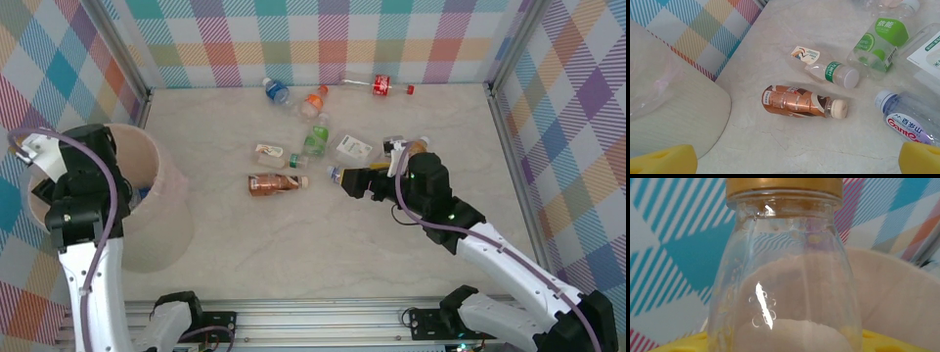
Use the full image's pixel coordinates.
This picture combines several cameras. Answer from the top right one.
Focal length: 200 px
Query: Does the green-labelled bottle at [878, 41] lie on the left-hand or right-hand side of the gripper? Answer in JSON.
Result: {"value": "right"}
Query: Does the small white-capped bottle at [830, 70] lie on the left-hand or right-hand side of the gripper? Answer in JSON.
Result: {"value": "right"}
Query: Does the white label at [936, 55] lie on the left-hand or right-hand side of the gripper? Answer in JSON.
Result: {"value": "right"}
